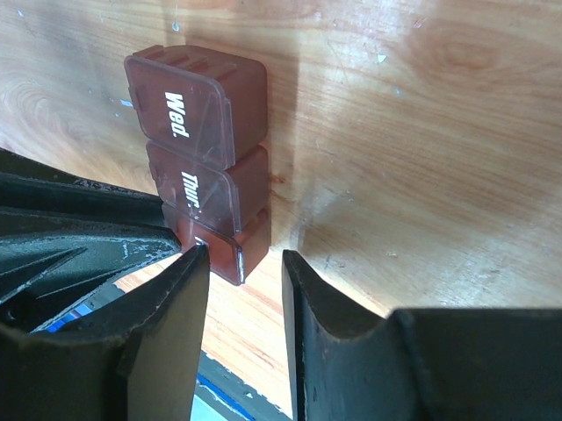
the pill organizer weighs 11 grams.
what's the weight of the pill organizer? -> 11 grams
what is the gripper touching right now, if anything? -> one black finger looks to be touching or right up against the end of the pill organizer.
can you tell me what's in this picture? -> a reddish-brown pill organizer with day labels sits on a wooden surface, with black gripper fingers close to it.
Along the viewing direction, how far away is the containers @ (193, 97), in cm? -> 10.1
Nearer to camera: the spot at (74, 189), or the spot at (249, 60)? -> spot at (249, 60)
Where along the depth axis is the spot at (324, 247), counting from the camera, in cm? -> 14.3
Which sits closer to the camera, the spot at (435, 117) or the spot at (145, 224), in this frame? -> spot at (435, 117)
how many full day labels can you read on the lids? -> there are two readable day labels, wed. and thur.
